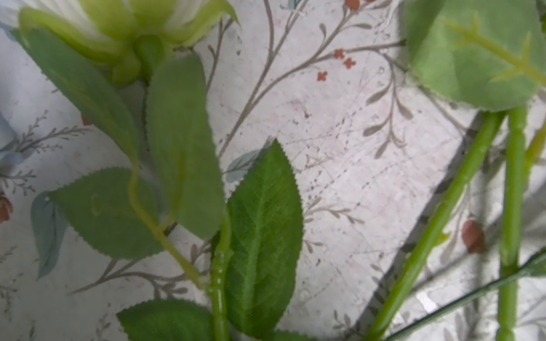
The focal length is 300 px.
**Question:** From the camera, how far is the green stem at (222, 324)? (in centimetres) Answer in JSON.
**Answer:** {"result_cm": 10.1}

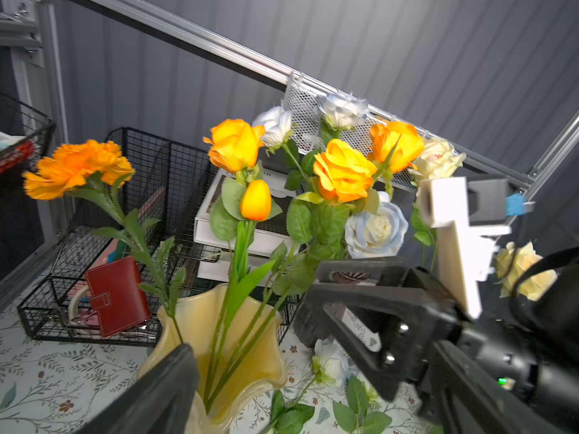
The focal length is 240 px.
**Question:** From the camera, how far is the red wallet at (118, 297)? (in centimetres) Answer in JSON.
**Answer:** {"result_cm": 42.1}

